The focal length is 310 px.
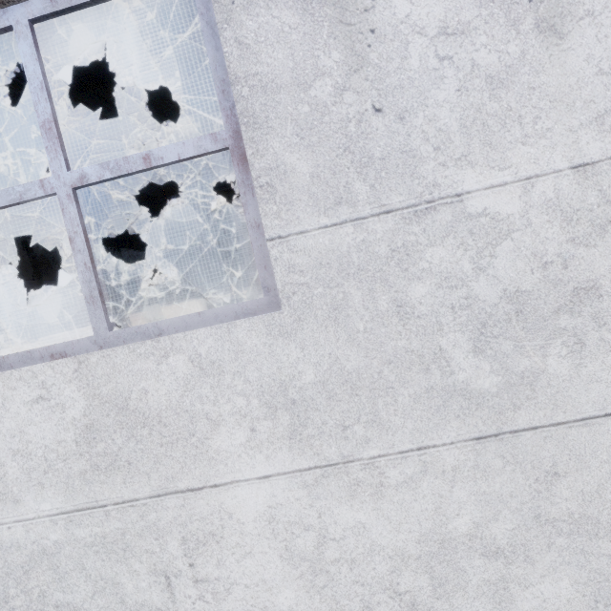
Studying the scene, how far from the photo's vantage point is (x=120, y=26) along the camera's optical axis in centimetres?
325

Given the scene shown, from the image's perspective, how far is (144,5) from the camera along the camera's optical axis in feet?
9.09

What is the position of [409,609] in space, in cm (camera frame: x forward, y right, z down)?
(184, 63, 184)

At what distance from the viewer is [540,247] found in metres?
1.66

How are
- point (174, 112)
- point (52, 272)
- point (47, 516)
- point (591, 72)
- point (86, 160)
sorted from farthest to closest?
point (52, 272) → point (86, 160) → point (174, 112) → point (47, 516) → point (591, 72)

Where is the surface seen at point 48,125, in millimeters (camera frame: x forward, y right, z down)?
(1839, -1549, -1083)

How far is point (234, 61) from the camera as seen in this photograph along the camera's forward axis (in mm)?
1692

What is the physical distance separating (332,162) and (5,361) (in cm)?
239

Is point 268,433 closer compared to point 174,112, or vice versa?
point 268,433

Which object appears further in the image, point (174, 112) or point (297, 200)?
point (174, 112)

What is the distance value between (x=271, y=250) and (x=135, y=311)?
11472mm

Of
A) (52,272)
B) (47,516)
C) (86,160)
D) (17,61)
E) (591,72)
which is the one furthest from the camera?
(52,272)

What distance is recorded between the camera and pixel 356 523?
1.83 meters

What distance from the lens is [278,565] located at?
188 cm

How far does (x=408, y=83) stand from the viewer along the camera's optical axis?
1.65 meters

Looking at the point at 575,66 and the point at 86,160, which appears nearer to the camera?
the point at 575,66

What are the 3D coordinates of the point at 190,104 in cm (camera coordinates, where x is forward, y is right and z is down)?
(497, -187, -327)

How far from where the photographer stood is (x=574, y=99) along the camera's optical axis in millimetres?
1603

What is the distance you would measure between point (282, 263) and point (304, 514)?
1.50 m

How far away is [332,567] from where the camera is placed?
1854 millimetres

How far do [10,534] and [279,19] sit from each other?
3519mm

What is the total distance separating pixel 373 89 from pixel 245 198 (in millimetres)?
913

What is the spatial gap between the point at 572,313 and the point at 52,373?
3046mm
